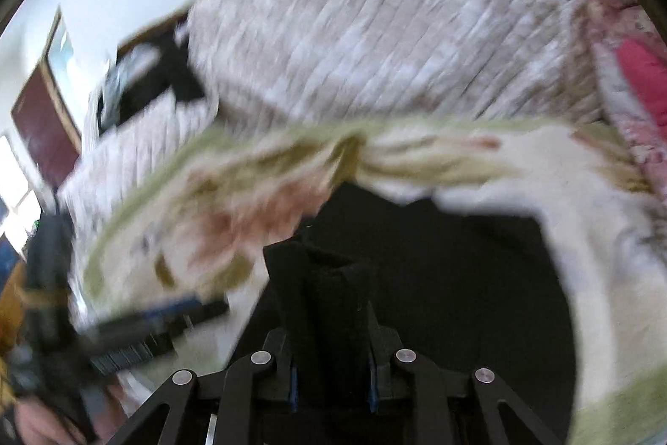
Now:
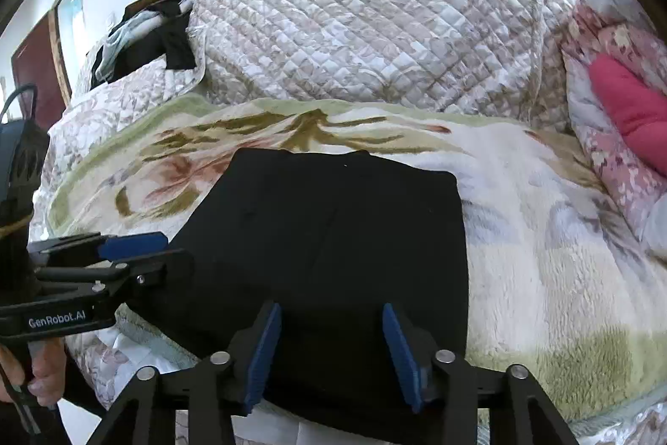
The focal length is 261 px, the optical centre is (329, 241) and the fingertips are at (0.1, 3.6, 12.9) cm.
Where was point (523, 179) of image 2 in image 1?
[584, 202]
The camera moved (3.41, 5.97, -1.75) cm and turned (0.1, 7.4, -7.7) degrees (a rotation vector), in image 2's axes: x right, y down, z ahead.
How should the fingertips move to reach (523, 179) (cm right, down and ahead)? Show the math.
Same point in image 1: (584, 202)
Lens distortion: too large to triangulate
Estimated depth ≈ 21.7 cm
Right of the camera ≈ 20.7 cm
Down from the camera ≈ -6.6 cm
Offset = (right, down, depth) − fingertips = (20.7, -6.6, 21.7) − (0.1, 3.6, 12.9) = (20.6, -10.2, 8.8) cm
Would the fingertips close on that exact spot? no
